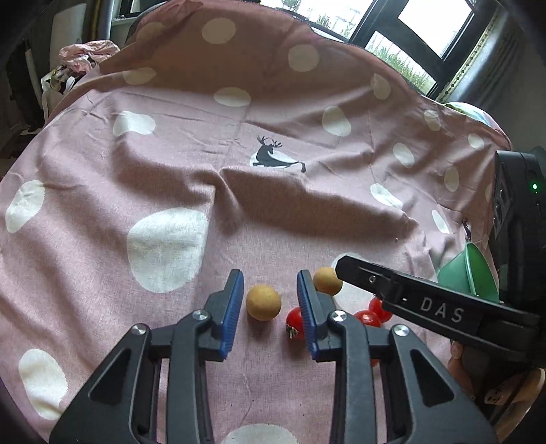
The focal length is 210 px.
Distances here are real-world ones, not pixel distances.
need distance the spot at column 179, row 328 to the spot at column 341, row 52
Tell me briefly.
It's about 0.537 meters.
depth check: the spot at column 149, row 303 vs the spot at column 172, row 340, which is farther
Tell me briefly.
Probably the spot at column 149, row 303.
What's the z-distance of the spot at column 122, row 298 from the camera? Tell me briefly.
Approximately 0.110 meters.
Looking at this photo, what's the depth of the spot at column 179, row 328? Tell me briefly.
Somewhere near 0.068 meters.
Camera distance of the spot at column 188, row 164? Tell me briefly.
About 0.165 meters.
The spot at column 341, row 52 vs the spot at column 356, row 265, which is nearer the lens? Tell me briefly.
The spot at column 356, row 265 is closer.
